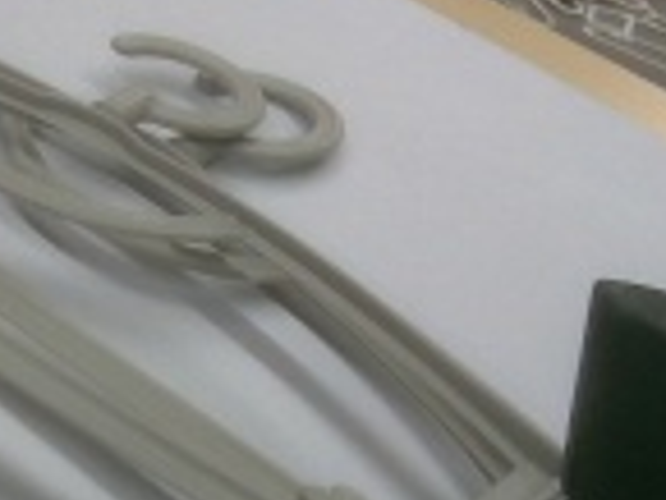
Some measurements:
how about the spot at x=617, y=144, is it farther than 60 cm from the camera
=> no
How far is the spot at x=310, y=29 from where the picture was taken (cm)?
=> 44.2 cm
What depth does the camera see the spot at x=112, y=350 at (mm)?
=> 262 mm
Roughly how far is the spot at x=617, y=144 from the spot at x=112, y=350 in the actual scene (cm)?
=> 25.9 cm
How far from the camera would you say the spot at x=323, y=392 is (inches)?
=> 11.0 in
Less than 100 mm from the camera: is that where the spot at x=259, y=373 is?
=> no
